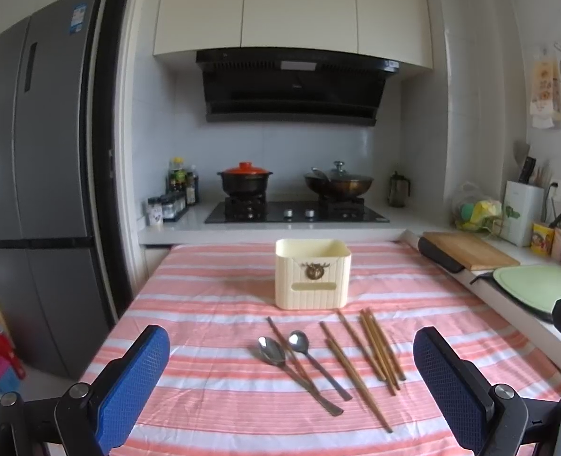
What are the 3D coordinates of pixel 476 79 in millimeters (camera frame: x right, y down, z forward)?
(900, -713, 1003)

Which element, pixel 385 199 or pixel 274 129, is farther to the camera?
pixel 385 199

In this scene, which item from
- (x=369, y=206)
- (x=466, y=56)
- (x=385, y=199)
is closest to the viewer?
(x=466, y=56)

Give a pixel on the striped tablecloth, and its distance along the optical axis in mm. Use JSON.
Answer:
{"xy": [245, 452], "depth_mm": 278}

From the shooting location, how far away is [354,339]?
51.5 cm

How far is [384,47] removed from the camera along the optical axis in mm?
1069

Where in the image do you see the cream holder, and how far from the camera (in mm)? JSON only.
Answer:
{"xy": [312, 280], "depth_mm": 606}

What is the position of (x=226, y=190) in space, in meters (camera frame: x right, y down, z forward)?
(-0.241, -0.167, 1.283)

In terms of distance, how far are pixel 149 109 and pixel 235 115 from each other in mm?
456

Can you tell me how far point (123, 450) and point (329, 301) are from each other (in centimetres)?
49.9

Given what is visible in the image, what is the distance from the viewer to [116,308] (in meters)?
1.017

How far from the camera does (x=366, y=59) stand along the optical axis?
3.577ft

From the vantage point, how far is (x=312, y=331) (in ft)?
1.791

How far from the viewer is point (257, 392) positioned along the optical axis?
0.387 m

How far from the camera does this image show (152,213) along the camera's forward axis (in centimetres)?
105.4

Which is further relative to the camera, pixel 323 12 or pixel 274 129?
pixel 274 129

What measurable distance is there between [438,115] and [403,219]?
0.524 metres

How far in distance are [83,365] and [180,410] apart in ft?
3.928

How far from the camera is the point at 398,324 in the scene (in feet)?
1.830
